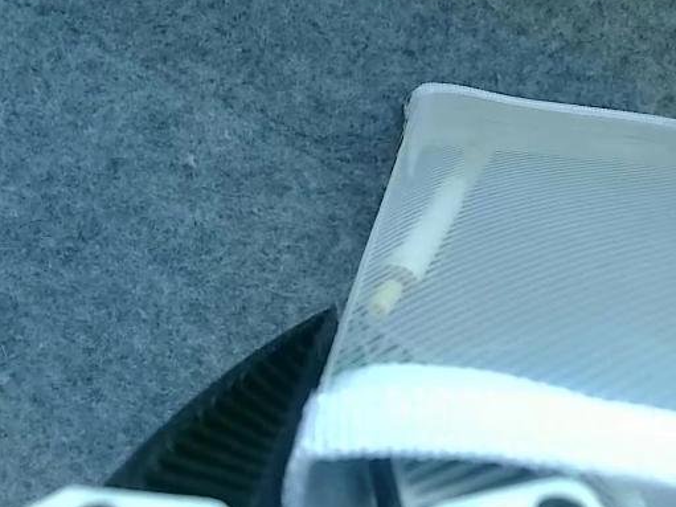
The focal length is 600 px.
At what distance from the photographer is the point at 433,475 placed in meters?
0.090

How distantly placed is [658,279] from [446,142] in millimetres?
100

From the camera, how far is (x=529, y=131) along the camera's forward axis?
0.241 m

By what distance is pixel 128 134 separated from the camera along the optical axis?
262 mm

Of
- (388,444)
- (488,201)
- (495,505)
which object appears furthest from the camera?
(488,201)

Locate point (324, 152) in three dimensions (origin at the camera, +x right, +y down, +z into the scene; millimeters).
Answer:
(-6, -44, 260)

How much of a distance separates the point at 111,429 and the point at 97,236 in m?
0.084

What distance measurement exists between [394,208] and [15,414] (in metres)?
0.185

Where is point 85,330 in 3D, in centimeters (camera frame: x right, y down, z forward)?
(-10.9, 3.3, 26.5)

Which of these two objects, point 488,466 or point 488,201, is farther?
point 488,201

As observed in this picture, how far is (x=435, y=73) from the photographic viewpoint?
257 mm

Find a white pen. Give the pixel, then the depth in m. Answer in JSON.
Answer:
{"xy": [427, 236], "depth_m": 0.238}

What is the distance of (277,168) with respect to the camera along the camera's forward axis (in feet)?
0.856

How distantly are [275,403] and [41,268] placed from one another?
0.632 feet

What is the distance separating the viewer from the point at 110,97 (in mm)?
261

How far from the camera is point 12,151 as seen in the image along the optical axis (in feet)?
0.862

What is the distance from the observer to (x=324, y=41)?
0.258m

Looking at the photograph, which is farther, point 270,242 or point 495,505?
point 270,242
